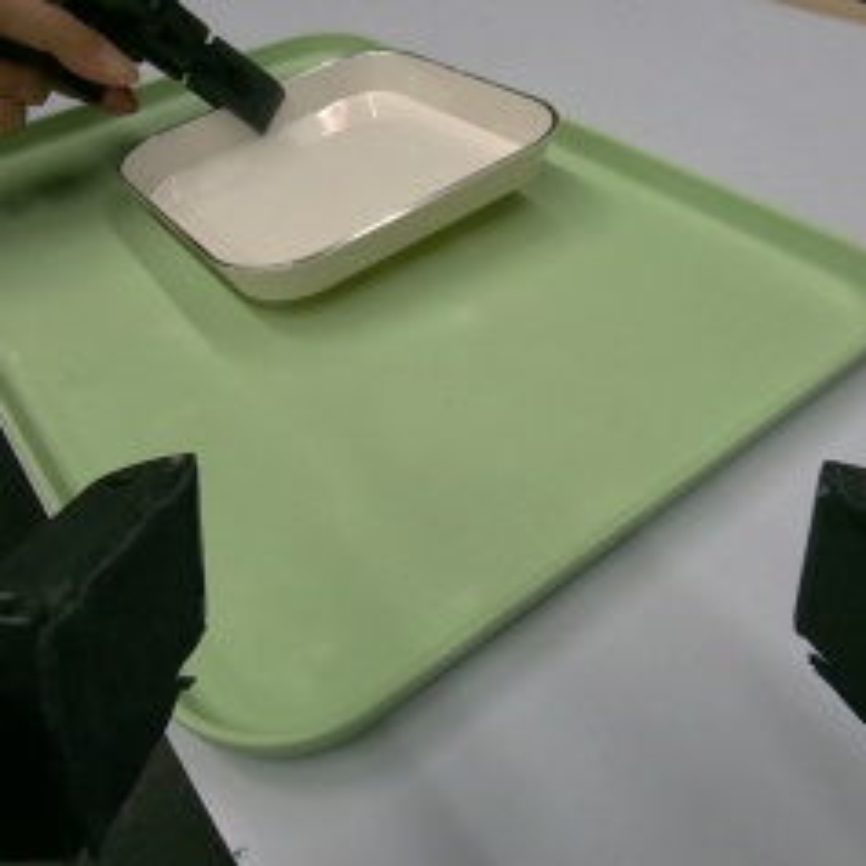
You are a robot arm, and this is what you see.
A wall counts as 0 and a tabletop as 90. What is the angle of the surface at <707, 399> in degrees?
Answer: 90
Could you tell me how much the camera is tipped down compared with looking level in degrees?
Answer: 46
